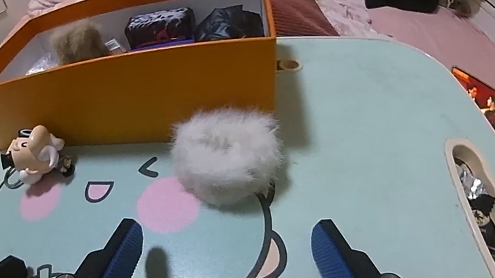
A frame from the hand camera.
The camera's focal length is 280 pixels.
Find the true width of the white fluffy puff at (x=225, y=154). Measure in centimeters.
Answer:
5.2 centimeters
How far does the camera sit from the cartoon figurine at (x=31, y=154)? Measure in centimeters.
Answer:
14.4 centimeters
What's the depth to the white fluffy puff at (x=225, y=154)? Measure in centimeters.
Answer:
12.7 centimeters
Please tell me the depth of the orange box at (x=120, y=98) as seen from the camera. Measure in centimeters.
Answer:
14.2 centimeters
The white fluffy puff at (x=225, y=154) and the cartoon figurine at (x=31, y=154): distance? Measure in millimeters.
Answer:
119 millimeters
